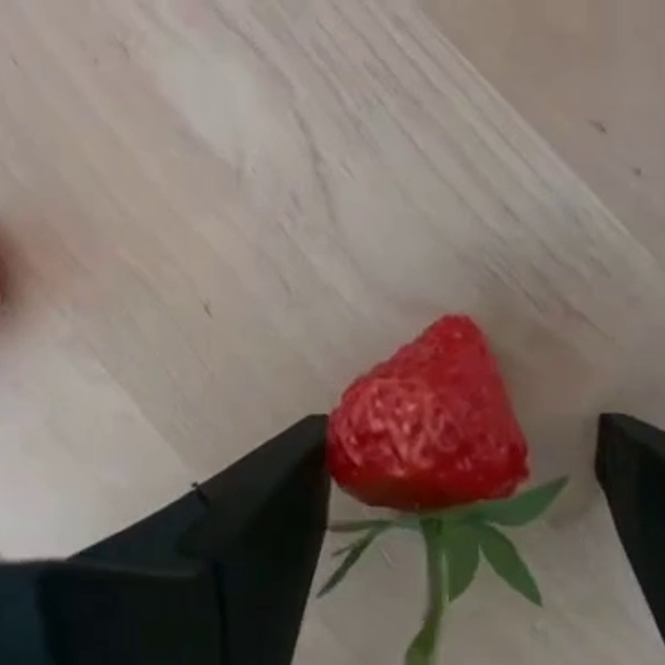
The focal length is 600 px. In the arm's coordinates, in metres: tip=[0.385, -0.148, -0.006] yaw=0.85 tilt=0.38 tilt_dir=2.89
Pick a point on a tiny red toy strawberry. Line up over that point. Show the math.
Tiny red toy strawberry: at (427, 446)
Where the gripper would land: (465, 438)
Error right in the picture ≈ -0.003 m
Error up in the picture ≈ 0.004 m
Picture right, in the arm's axes = (cos(yaw), sin(yaw)) = (cos(0.85), sin(0.85)) = (0.660, 0.751)
Picture up, in the arm's axes = (-sin(yaw), cos(yaw)) = (-0.751, 0.660)
Move = error right × picture right + error up × picture up = -0.003 × (0.660, 0.751) + 0.004 × (-0.751, 0.660) = (-0.005, 0.000) m
Target = tip + move = (0.385, -0.148) + (-0.005, 0.000) = (0.380, -0.148) m
Length of the move = √((-0.005)² + 0.000²) = 0.005 m
Lined up already (within 0.02 m)? 0.005 < 0.02, so yes
